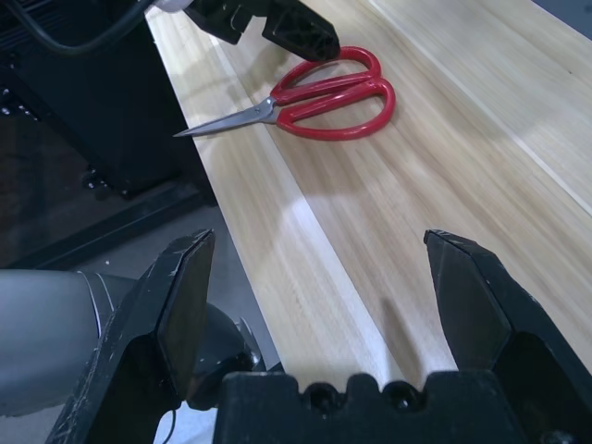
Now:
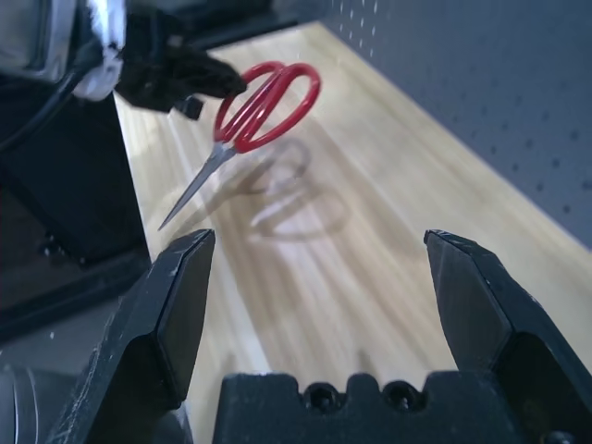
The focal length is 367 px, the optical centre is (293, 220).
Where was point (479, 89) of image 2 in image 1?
out of view
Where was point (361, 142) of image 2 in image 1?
[420, 21]
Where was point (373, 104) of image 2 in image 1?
out of view
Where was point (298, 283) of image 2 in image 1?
[360, 172]
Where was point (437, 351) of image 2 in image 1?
[519, 232]
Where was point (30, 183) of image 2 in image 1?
[66, 114]
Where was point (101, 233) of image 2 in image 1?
[140, 163]
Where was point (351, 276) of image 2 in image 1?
[418, 161]
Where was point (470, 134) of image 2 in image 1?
out of view
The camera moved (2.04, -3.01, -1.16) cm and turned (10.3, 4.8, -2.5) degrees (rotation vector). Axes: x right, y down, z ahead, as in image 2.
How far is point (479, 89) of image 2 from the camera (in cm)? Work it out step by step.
Match in image 1: out of view, so can't triangulate
Depth by eye ≈ 29.0 cm
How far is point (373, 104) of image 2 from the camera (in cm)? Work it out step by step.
Match in image 1: out of view, so can't triangulate
Depth by eye ≈ 38.0 cm
